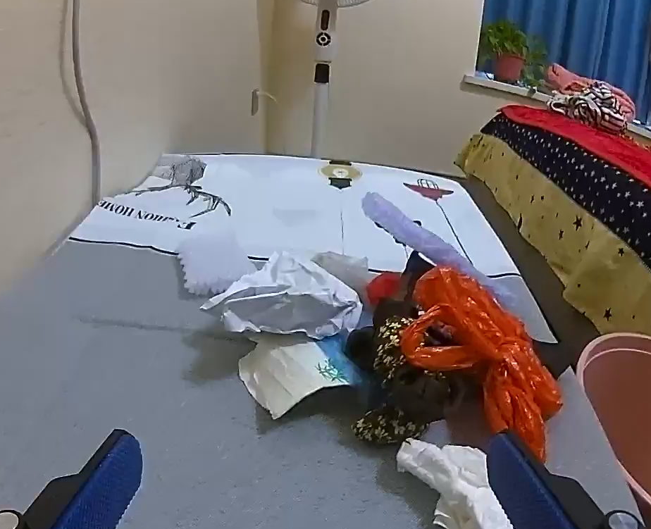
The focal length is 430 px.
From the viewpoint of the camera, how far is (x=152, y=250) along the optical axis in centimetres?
40.4

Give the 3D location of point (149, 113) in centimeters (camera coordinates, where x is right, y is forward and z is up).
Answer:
(-25.8, 58.5, 23.2)

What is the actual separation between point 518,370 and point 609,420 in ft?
0.887

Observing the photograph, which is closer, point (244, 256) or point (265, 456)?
point (265, 456)

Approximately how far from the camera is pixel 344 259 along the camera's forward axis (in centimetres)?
34.7

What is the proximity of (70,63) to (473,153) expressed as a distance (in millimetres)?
1131

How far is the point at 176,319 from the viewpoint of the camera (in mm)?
313

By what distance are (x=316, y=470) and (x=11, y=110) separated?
1.208ft

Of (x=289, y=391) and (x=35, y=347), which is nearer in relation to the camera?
(x=289, y=391)

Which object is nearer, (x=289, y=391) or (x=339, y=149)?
(x=289, y=391)

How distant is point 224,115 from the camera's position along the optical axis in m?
1.026

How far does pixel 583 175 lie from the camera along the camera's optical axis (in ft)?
2.177

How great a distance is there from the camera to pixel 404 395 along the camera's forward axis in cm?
21.2

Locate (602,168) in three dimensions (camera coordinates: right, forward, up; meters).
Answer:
(0.461, 0.611, 0.173)

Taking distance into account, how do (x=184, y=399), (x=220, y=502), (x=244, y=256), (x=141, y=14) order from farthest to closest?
(x=141, y=14)
(x=244, y=256)
(x=184, y=399)
(x=220, y=502)

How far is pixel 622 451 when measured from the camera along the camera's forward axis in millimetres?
385

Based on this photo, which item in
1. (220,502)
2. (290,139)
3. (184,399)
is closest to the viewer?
(220,502)

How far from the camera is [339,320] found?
269mm

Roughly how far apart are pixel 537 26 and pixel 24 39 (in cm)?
241.7

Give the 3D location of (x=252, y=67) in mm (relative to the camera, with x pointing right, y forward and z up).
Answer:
(-223, 1255, 622)

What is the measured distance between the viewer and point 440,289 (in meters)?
0.252

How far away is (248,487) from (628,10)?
2879 millimetres

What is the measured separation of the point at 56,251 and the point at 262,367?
0.269 metres
